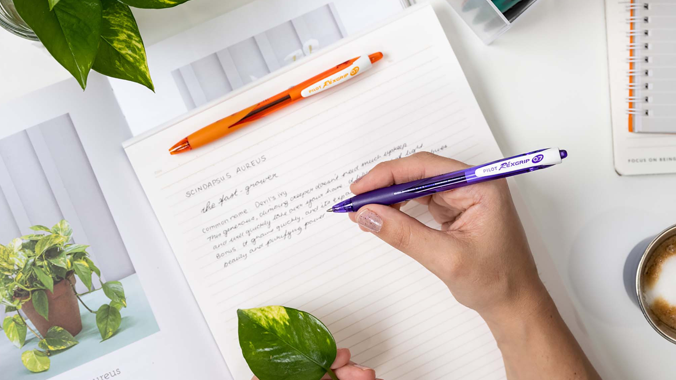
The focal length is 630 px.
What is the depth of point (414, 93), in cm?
39.9
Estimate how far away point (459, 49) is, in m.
0.414
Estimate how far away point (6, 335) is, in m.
0.384
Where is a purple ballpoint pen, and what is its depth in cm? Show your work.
Location: (453, 180)
Edge pixels: (326, 209), (564, 153)
Apparent size = sqrt((564 - 326)^2 + (209 - 153)^2) = 244 px
Real size ≈ 13.2 cm
Distance = focal length * real size / apparent size = 630 * 13.2 / 244 = 34.1 cm
